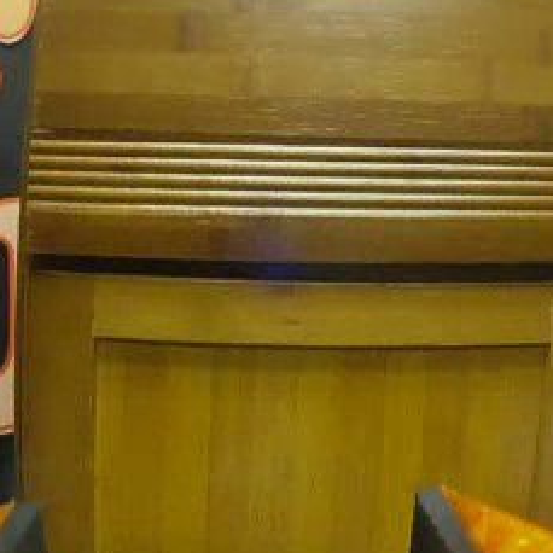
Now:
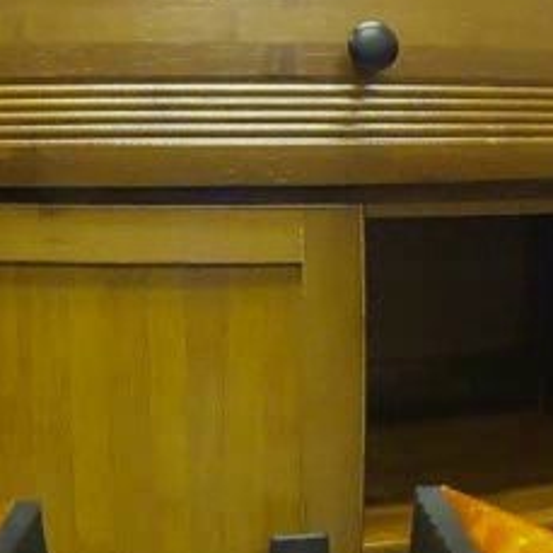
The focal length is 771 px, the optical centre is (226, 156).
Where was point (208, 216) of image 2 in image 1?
[460, 295]
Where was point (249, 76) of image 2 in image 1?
[504, 141]
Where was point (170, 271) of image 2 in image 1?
[413, 355]
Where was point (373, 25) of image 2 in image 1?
out of view
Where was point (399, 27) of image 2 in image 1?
out of view
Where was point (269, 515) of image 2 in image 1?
out of view
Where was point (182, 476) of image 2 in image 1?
out of view
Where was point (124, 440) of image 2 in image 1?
[345, 533]
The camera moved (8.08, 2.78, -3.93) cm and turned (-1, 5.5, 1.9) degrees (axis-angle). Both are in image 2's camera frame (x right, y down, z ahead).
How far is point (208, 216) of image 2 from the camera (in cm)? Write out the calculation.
Match in image 1: (460, 295)
Lens distortion: too large to triangulate
Depth by eye ≈ 36.8 cm
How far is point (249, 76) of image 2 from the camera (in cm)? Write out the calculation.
Match in image 1: (504, 141)
Lens distortion: too large to triangulate
Depth by eye ≈ 38.0 cm
